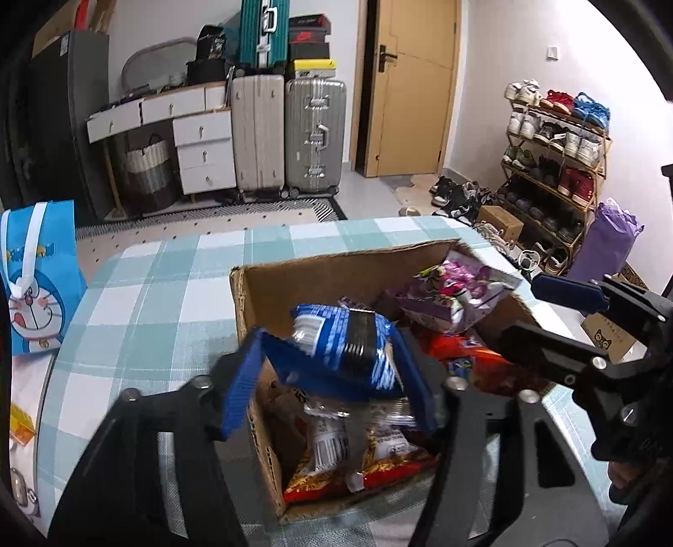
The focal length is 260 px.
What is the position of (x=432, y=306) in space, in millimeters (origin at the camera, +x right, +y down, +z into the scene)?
(84, 29, 218)

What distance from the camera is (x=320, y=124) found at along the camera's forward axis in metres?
1.58

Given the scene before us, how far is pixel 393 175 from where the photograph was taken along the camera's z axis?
2423mm

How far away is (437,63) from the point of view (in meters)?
1.78

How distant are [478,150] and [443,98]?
641 millimetres

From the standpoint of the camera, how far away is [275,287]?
23.2cm

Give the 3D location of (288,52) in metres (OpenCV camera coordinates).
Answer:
(-0.324, -1.539, 1.322)

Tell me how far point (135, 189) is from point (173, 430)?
2182 mm

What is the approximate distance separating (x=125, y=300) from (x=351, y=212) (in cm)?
159.7

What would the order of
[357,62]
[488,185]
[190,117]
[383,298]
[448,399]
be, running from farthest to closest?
[488,185] > [357,62] > [190,117] > [383,298] > [448,399]

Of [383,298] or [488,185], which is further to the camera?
[488,185]

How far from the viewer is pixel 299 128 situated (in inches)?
62.21

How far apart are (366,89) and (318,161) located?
0.92m

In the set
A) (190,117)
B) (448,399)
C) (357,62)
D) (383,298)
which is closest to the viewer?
(448,399)

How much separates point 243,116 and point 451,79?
2.08 meters

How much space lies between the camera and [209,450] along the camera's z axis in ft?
0.15

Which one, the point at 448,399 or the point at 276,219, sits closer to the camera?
the point at 448,399

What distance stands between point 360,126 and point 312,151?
2.596ft

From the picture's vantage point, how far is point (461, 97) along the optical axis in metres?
2.06

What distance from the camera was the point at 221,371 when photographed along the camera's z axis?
3.10 inches

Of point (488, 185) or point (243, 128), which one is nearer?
point (243, 128)

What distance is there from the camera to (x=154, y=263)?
394mm

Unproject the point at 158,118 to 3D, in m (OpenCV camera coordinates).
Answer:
(-1.195, -1.034, 1.222)
